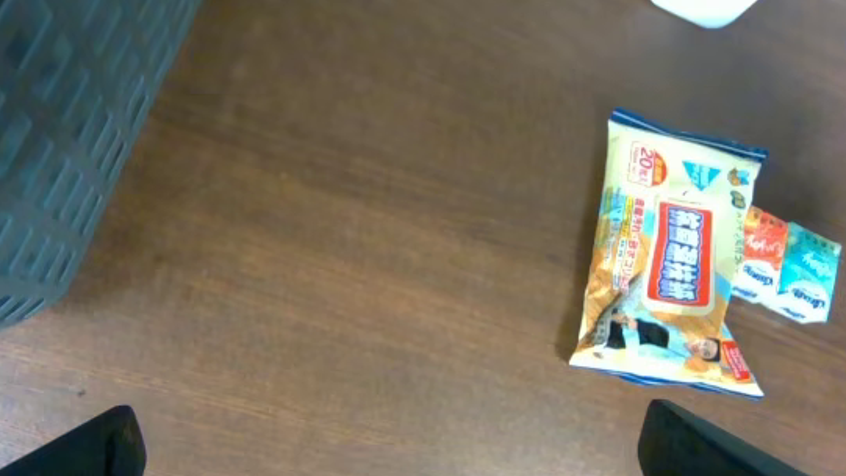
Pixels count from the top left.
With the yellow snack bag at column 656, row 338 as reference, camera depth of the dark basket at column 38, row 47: closer.
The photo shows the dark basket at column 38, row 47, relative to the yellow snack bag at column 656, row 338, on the left.
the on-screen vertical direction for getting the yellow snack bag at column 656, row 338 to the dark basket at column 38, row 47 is up
